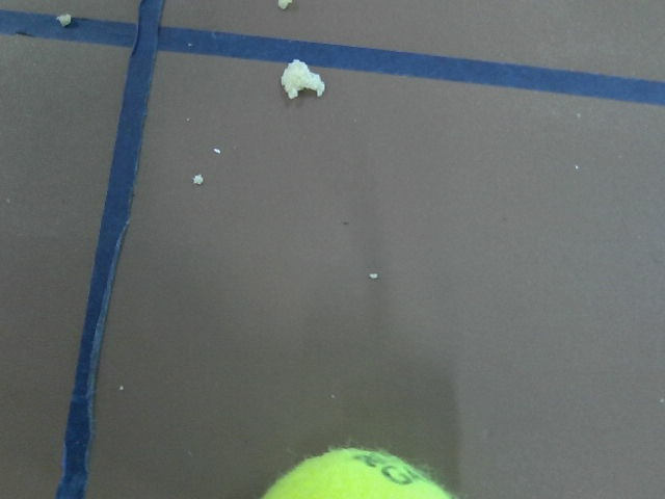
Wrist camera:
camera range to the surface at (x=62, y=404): 0.170 meters
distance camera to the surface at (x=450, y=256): 0.180 meters
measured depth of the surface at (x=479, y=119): 0.187 meters
